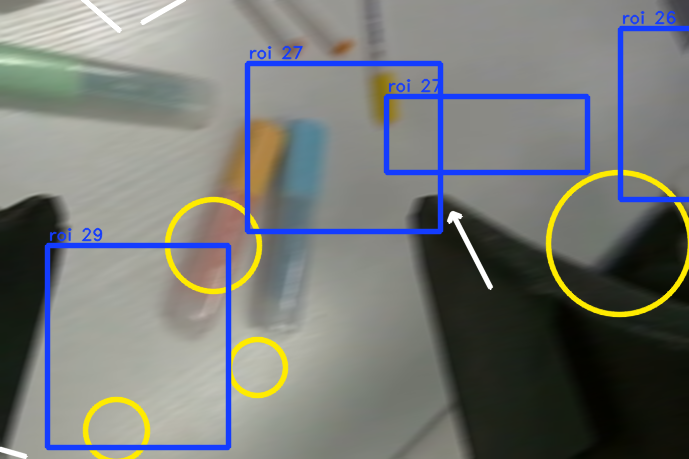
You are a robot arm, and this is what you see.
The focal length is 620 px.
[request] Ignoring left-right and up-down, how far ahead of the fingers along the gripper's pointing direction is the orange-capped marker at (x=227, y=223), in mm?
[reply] 88 millimeters
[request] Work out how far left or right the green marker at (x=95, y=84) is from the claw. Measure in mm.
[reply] 74 millimeters to the left
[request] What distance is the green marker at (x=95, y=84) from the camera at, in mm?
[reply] 302 millimeters
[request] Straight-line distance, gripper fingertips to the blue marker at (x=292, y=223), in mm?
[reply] 194 millimeters
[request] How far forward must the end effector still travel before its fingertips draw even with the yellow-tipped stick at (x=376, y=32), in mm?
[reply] 225 millimeters
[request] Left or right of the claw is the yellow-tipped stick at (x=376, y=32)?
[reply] right
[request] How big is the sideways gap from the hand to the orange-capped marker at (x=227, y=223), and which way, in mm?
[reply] 11 millimeters to the left
